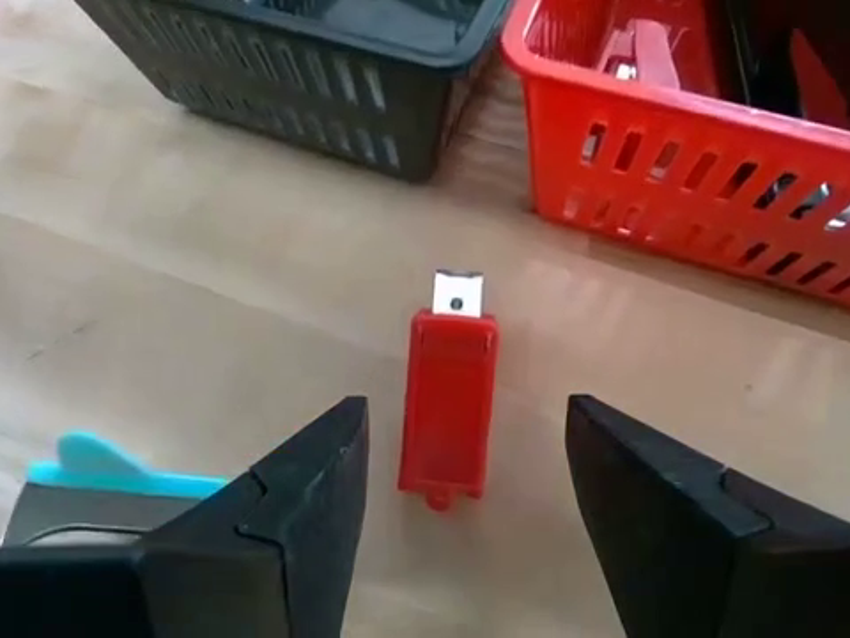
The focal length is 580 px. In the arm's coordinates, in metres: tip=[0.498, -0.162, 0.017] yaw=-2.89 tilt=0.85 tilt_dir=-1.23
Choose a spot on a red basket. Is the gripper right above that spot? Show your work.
Red basket: at (765, 178)
Spot straight below the gripper: (476, 417)
Offset right in the picture ≈ 0.055 m
Offset up in the picture ≈ 0.037 m
Picture right, in the arm's axes = (cos(yaw), sin(yaw)) = (cos(-2.89), sin(-2.89)) = (-0.969, -0.249)
Picture up, in the arm's axes = (-sin(yaw), cos(yaw)) = (0.249, -0.969)
Move = offset right × picture right + offset up × picture up = 0.055 × (-0.969, -0.249) + 0.037 × (0.249, -0.969) = (-0.044, -0.050) m
Goal = tip + move = (0.498, -0.162) + (-0.044, -0.050) = (0.454, -0.212) m
Length of the move = √((-0.044)² + (-0.050)²) = 0.067 m
Lined up (within 0.02 m)? 0.067 ≥ 0.02, so no
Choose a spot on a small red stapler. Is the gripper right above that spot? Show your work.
Small red stapler: at (447, 399)
Spot straight below the gripper: (476, 417)
Offset right in the picture ≈ -0.006 m
Offset up in the picture ≈ 0.002 m
Picture right, in the arm's axes = (cos(yaw), sin(yaw)) = (cos(-2.89), sin(-2.89)) = (-0.969, -0.249)
Picture up, in the arm's axes = (-sin(yaw), cos(yaw)) = (0.249, -0.969)
Move = offset right × picture right + offset up × picture up = -0.006 × (-0.969, -0.249) + 0.002 × (0.249, -0.969) = (0.006, 0.000) m
Goal = tip + move = (0.498, -0.162) + (0.006, 0.000) = (0.504, -0.162) m
Length of the move = √(0.006² + 0.000²) = 0.006 m
Lined up (within 0.02 m)? 0.006 < 0.02, so yes
